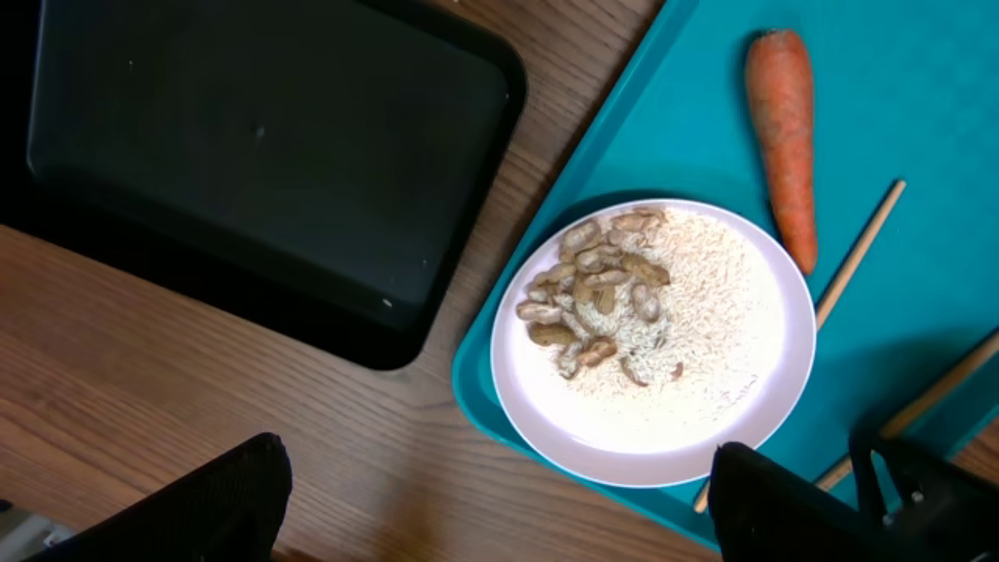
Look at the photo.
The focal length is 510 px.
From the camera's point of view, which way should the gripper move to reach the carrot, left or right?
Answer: Right.
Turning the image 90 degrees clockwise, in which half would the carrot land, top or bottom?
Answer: Bottom.
